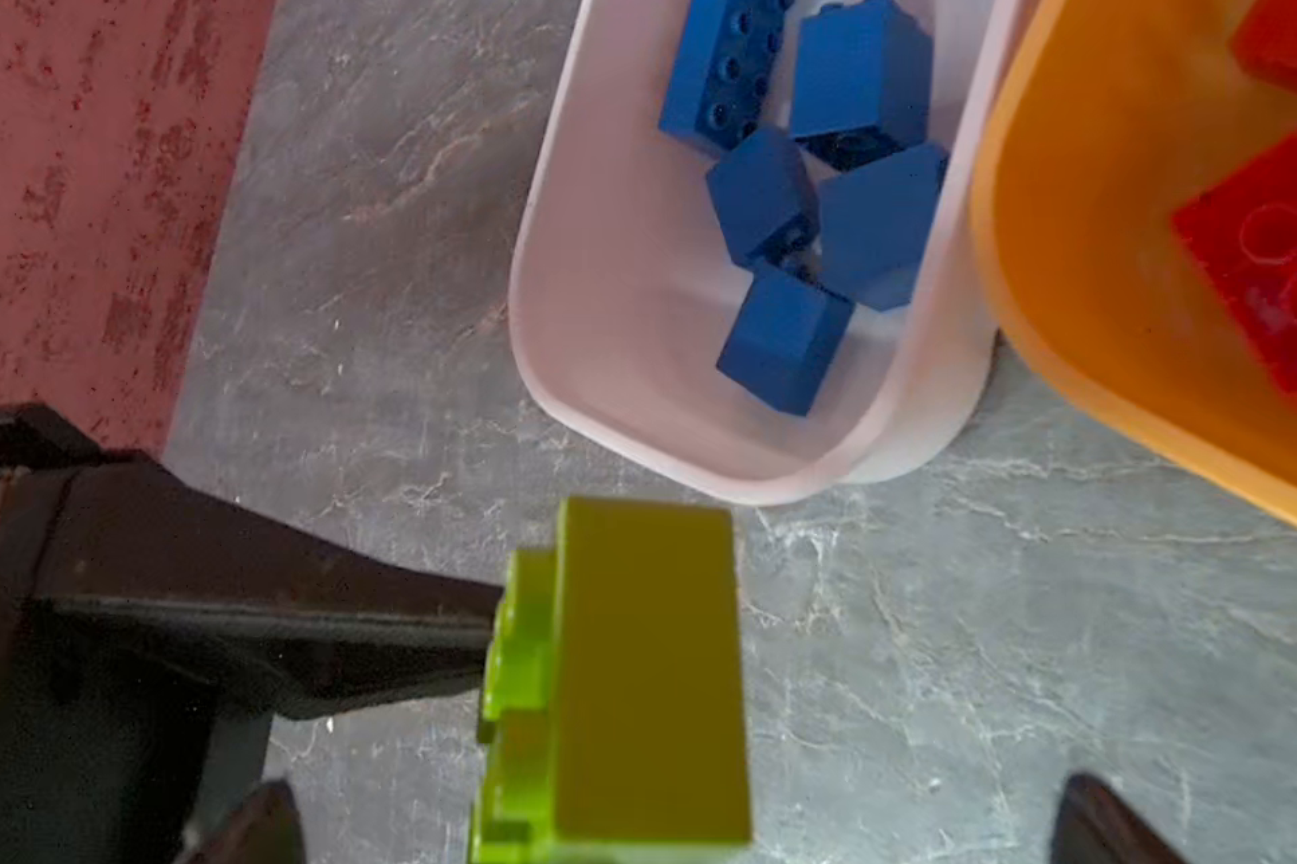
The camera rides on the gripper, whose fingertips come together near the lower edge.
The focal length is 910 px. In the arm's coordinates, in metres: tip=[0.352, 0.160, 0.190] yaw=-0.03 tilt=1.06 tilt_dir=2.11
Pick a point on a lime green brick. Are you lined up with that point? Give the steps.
Lime green brick: at (610, 806)
Going straight down, the gripper lands at: (651, 840)
Offset right in the image ≈ 0.005 m, ignoring height (the point only appears left of the landing spot because of the viewpoint)
Offset up in the image ≈ 0.004 m
Image right, in the arm's axes = (cos(yaw), sin(yaw)) = (cos(-0.03), sin(-0.03)) = (1.000, -0.030)
Image up, in the arm's axes = (-sin(yaw), cos(yaw)) = (0.030, 1.000)
Move = offset right × image right + offset up × image up = 0.005 × (1.000, -0.030) + 0.004 × (0.030, 1.000) = (0.005, 0.004) m
New position = tip + move = (0.352, 0.160) + (0.005, 0.004) = (0.357, 0.164) m
Length of the move = √(0.005² + 0.004²) = 0.006 m
Lined up (within 0.02 m)? 0.006 < 0.02, so yes
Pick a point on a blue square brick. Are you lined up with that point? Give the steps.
Blue square brick: at (869, 52)
Going straight down, the gripper lands at: (651, 840)
Offset right in the image ≈ -0.037 m, ignoring height (the point only appears right of the landing spot because of the viewpoint)
Offset up in the image ≈ 0.180 m
Image right, in the arm's axes = (cos(yaw), sin(yaw)) = (cos(-0.03), sin(-0.03)) = (1.000, -0.030)
Image up, in the arm's axes = (-sin(yaw), cos(yaw)) = (0.030, 1.000)
Move = offset right × image right + offset up × image up = -0.037 × (1.000, -0.030) + 0.180 × (0.030, 1.000) = (-0.032, 0.181) m
New position = tip + move = (0.352, 0.160) + (-0.032, 0.181) = (0.320, 0.341) m
Length of the move = √((-0.032)² + 0.181²) = 0.184 m
Lined up (within 0.02 m)? 0.184 ≥ 0.02, so no
